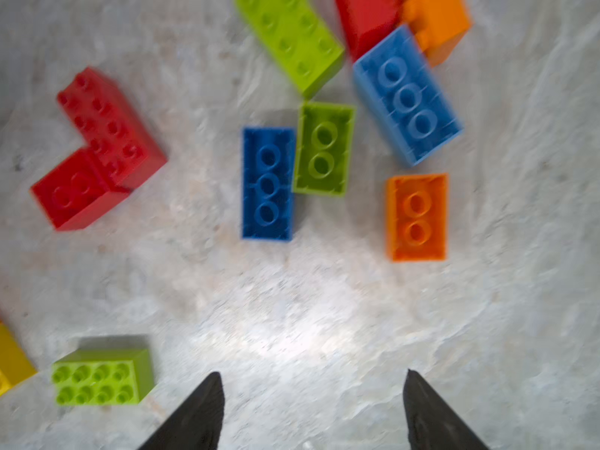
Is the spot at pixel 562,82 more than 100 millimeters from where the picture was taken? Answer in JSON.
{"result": true}
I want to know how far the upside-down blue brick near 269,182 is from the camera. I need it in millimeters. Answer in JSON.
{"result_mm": 162}
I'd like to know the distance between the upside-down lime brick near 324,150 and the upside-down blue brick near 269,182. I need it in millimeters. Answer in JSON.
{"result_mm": 39}
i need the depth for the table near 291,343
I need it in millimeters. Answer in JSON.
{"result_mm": 185}
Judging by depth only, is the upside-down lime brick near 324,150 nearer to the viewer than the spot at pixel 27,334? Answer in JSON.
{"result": true}
